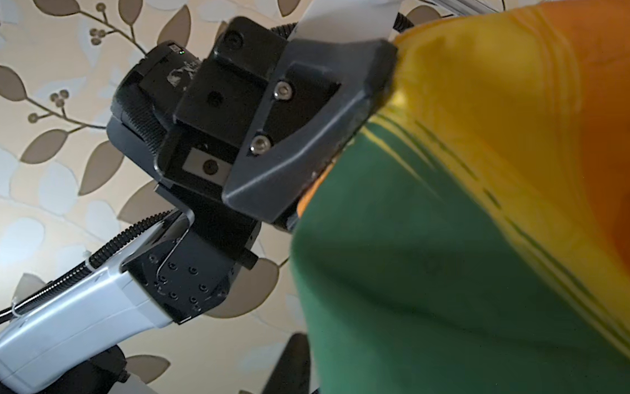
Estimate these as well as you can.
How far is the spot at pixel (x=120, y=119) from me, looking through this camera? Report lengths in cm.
approx. 24.2 cm
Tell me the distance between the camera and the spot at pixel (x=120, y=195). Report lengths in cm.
approx. 73.3 cm
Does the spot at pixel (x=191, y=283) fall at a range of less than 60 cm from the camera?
yes
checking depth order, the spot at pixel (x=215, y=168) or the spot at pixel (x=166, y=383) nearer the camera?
the spot at pixel (x=215, y=168)
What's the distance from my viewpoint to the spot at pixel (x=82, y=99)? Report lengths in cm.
approx. 72.4 cm
